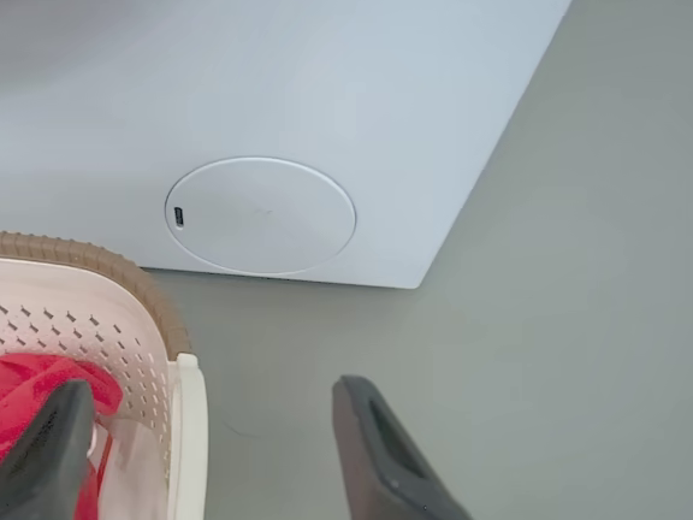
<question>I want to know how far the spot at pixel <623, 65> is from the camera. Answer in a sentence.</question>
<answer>The depth is 59.1 cm.</answer>
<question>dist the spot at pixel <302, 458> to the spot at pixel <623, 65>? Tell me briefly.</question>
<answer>45.3 cm or so.</answer>
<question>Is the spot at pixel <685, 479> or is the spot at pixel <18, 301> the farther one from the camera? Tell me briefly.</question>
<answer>Farther: the spot at pixel <685, 479></answer>
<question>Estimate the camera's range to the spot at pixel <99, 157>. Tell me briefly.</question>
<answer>Depth: 29.8 cm.</answer>
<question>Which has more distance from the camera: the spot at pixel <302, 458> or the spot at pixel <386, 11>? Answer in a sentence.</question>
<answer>The spot at pixel <302, 458> sits farther back.</answer>
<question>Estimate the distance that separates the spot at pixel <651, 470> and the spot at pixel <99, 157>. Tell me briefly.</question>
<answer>Straight line: 36.9 cm.</answer>
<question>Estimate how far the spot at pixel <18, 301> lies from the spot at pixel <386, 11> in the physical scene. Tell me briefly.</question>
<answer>Close to 21.3 cm.</answer>
